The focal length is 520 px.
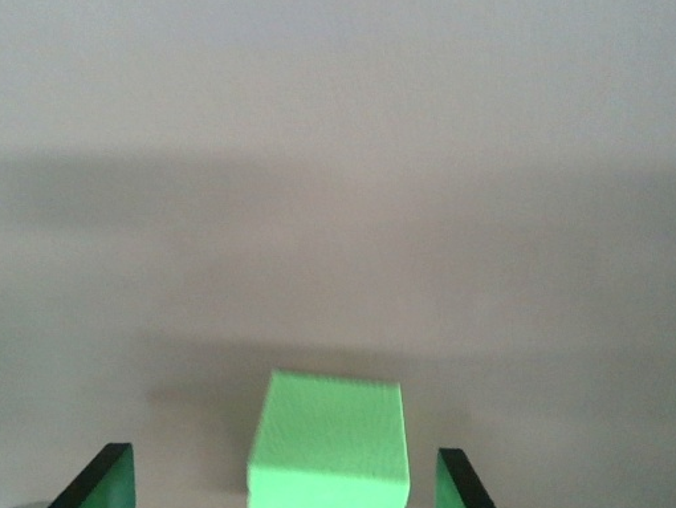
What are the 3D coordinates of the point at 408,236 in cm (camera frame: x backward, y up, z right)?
(-17.8, 0.6, 2.4)

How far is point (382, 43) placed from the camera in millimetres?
161

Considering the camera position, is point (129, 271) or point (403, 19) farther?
point (129, 271)

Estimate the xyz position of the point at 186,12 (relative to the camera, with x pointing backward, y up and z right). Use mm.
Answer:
(-160, 75, -47)

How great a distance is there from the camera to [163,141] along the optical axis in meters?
0.172

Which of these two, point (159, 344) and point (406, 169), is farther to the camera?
point (159, 344)

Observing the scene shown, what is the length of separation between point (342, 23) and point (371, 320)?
100 millimetres

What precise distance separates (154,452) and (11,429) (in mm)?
62

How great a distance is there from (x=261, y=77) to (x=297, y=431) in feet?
0.376

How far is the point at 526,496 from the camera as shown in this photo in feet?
0.688

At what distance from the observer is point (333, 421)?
17.1 centimetres

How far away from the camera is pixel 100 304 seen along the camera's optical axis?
7.44 inches

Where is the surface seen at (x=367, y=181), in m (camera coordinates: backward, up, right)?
(-0.173, 0.024, 0.010)

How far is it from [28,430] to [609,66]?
10.05 inches

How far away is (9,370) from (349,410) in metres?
0.139

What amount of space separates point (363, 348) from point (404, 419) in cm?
3.6

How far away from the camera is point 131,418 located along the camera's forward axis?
0.204m

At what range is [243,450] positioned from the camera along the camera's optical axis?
0.682 feet

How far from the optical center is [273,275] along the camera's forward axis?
0.184 metres

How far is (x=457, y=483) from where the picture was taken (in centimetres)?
12.7
